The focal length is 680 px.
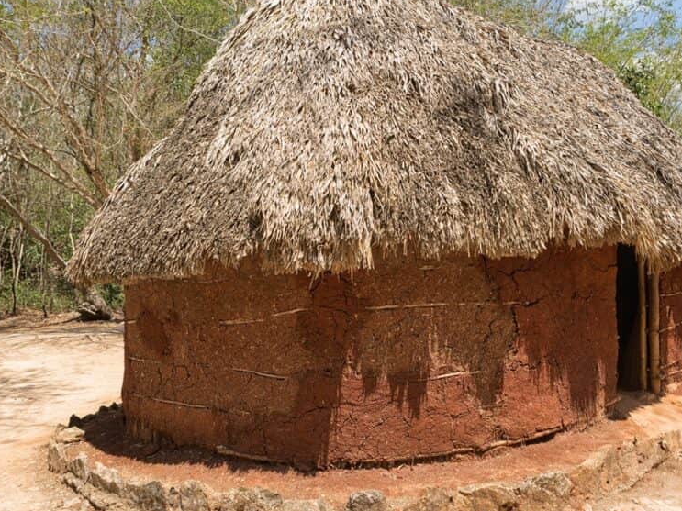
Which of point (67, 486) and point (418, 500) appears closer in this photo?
point (418, 500)

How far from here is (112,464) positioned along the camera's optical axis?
17.6 feet

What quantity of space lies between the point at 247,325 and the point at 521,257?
2.11 m

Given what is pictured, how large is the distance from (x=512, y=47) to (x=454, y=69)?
5.58 feet

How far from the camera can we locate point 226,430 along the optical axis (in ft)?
16.9

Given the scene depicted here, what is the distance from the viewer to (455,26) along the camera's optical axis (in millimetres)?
6445

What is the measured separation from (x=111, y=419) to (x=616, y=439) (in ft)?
15.1

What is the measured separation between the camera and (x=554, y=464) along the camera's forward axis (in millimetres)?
4793

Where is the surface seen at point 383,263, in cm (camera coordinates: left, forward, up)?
(-30, 479, -6)

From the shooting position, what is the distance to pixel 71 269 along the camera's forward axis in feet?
19.4

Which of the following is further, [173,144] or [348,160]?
[173,144]

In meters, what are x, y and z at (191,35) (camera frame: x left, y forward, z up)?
(3.28, 15.04, 4.84)

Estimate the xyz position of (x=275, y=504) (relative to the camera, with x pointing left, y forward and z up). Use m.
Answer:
(0.41, 4.39, -1.59)

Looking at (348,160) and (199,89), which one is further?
(199,89)

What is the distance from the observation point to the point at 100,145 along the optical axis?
38.8 ft

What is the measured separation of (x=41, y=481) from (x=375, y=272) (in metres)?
3.28

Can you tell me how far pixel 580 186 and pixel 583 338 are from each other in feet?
4.29

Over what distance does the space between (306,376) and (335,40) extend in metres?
2.73

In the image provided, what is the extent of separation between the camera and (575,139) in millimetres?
5612

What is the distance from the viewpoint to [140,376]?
5839 millimetres

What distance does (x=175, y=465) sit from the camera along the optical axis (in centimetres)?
517
